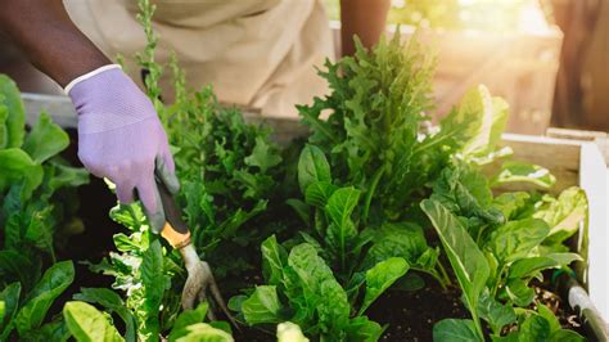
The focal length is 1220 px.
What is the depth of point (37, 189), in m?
1.82
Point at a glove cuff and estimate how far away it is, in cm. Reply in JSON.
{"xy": [89, 76], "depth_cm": 151.4}
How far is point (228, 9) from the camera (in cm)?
206.3
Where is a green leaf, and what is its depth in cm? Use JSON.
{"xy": [460, 255], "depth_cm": 140.4}
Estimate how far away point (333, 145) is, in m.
1.72
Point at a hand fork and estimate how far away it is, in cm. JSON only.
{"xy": [189, 259], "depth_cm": 154.6}
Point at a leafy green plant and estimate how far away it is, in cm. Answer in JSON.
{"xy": [378, 122], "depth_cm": 166.5}
